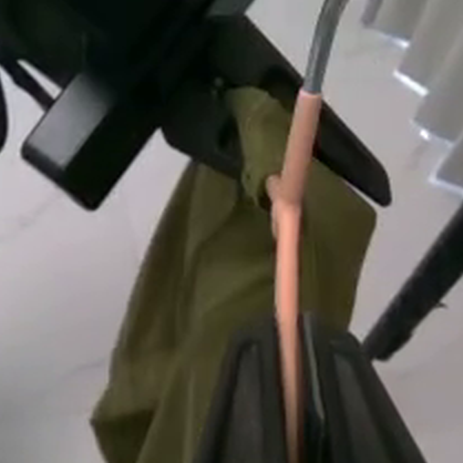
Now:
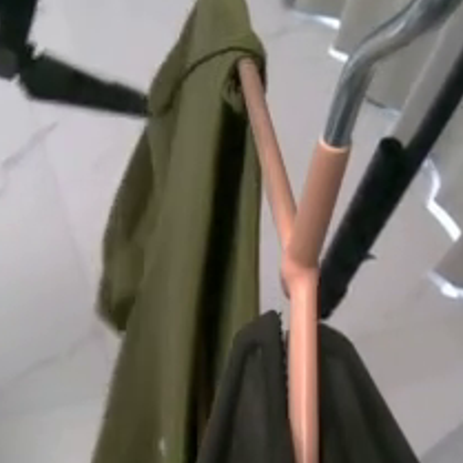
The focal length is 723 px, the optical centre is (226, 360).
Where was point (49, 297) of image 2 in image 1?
[104, 300]
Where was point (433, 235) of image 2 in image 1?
out of view
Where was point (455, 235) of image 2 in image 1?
out of view
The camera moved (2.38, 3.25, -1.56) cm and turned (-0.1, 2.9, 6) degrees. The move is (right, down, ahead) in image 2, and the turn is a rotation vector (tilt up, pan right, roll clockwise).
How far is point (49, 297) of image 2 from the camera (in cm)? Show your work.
In image 1: (104, 300)
Lens distortion: small
Without the rotation = (104, 300) rotated by (0.1, -2.9, -6) degrees = (60, 313)
Parallax in y = 313 - 297 = 16 px
Pixels from centre = 313 - 360 = -47 px
Depth = (focal length * move down - pixels from centre * move ahead) / parallax = (723 * 3.25 - (-47) * (-1.56)) / 16 = (2349.75 - 73.32) / 16 = 2276.43 / 16 = 142.3 cm
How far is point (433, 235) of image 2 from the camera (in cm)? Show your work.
In image 1: out of view, so can't triangulate
Depth: about 166.6 cm
